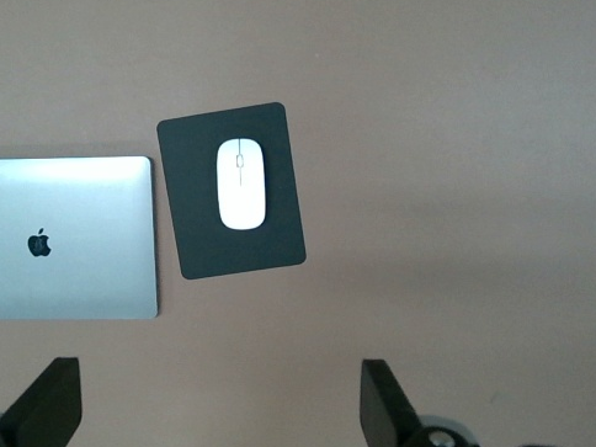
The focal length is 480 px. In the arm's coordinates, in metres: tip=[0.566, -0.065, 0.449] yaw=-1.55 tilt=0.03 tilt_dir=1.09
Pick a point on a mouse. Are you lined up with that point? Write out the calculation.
Mouse: at (239, 155)
Where the gripper would land: (252, 227)
Offset right in the image ≈ -0.013 m
Offset up in the image ≈ 0.089 m
Image right, in the arm's axes = (cos(yaw), sin(yaw)) = (cos(-1.55), sin(-1.55)) = (0.021, -1.000)
Image up, in the arm's axes = (-sin(yaw), cos(yaw)) = (1.000, 0.021)
Move = offset right · image right + offset up · image up = -0.013 · (0.021, -1.000) + 0.089 · (1.000, 0.021) = (0.089, 0.015) m
Goal = tip + move = (0.566, -0.065) + (0.089, 0.015) = (0.655, -0.050) m
Distance to move = √(0.089² + 0.015²) = 0.090 m
Lined up (within 0.02 m)? 0.090 ≥ 0.02, so no
